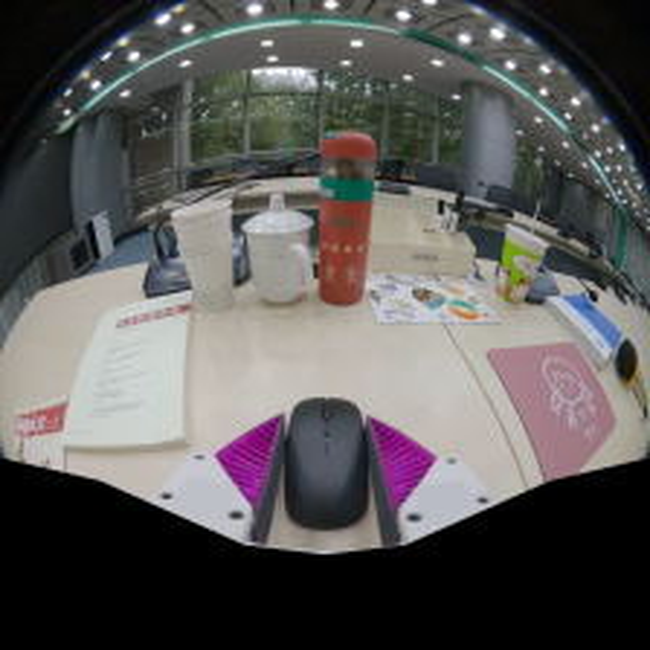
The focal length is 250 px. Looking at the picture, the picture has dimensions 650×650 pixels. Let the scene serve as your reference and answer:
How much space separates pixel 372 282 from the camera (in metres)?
0.396

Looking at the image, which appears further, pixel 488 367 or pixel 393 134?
pixel 393 134

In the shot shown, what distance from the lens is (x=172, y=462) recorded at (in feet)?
0.514

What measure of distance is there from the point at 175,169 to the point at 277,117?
7.078 ft

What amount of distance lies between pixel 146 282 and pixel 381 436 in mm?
430

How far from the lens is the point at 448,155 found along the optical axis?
436.5 cm

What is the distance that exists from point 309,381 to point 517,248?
37.1 centimetres

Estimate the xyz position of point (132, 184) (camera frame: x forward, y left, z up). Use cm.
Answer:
(331.8, 391.8, 283.4)

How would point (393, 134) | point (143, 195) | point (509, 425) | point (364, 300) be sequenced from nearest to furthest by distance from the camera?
point (509, 425) < point (364, 300) < point (143, 195) < point (393, 134)

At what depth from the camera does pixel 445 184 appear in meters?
2.588

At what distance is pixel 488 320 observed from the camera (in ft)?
1.072

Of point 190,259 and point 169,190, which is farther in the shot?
point 169,190

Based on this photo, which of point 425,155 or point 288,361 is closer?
point 288,361

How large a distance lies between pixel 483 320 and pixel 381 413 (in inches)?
9.21

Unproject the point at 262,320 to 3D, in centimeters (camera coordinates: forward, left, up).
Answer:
(31.4, 7.9, 0.5)

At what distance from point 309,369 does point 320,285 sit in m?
0.135

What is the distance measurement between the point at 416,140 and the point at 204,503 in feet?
19.989

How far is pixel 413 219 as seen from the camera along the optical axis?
0.450 meters

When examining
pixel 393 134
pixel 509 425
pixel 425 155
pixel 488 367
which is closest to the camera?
pixel 509 425

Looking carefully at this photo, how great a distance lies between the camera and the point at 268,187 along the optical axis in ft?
4.647

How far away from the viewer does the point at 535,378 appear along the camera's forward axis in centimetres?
23.0

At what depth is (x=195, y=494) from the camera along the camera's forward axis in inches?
2.68

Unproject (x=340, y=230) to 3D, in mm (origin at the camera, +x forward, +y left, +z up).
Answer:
(281, -18, 108)
